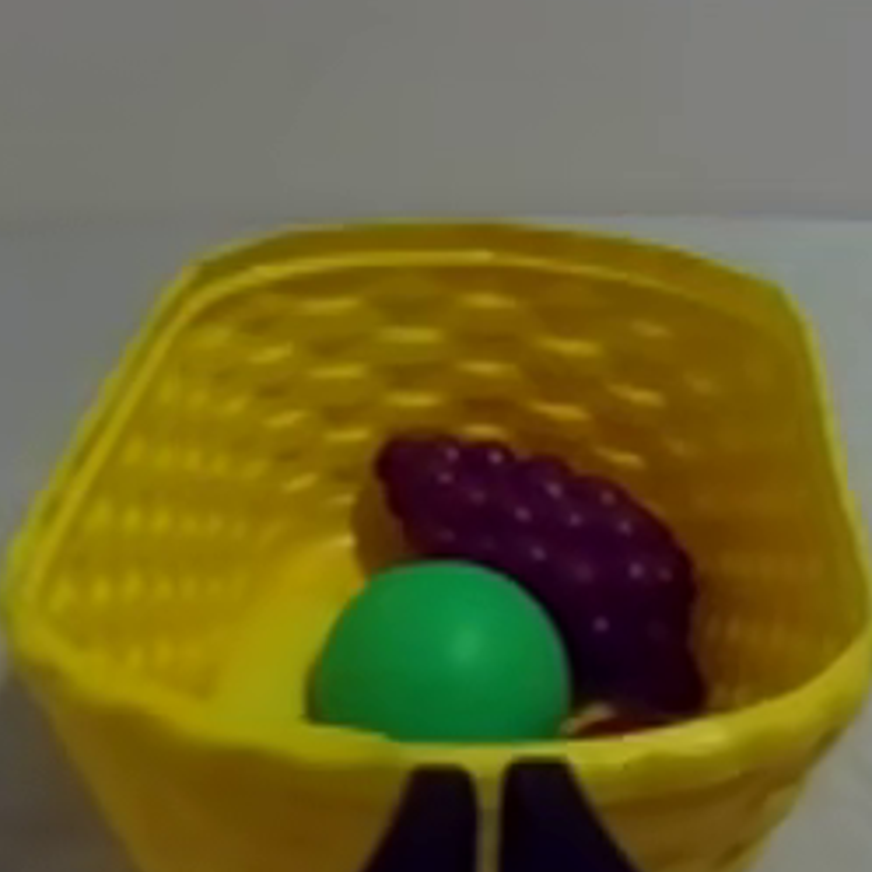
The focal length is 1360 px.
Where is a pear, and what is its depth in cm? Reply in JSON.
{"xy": [439, 656], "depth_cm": 34.7}
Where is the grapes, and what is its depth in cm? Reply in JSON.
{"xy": [548, 548], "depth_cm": 41.2}
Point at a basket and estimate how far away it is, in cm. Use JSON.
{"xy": [197, 821], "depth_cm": 27.7}
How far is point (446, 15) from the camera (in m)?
0.685
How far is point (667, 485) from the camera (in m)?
0.447
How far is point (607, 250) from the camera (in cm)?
43.7
